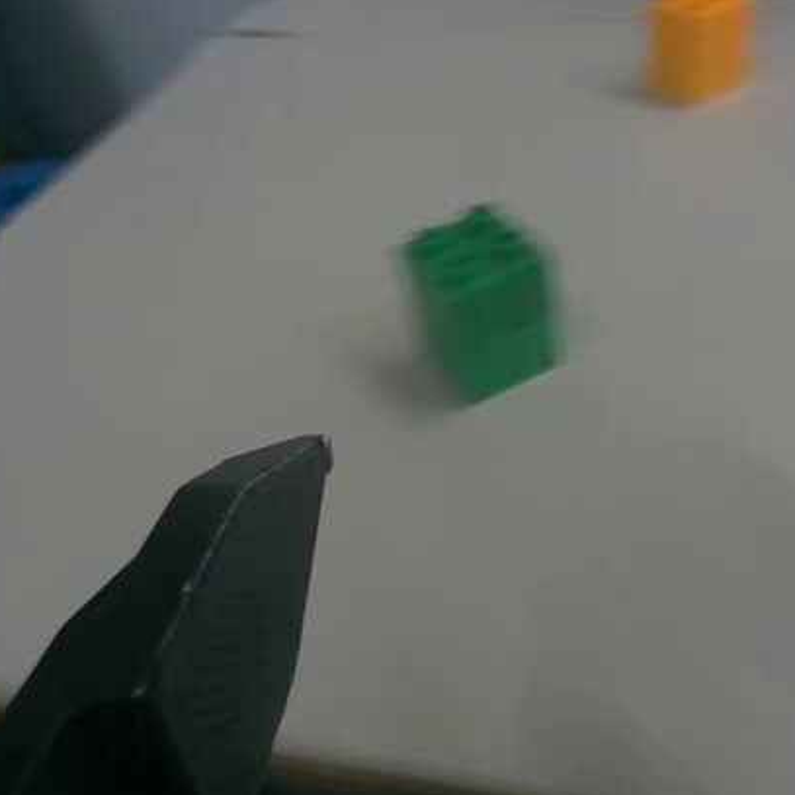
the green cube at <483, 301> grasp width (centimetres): 4.0
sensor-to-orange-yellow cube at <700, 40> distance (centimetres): 32.1
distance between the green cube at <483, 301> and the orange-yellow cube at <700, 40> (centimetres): 19.5
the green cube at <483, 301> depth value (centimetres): 20.0
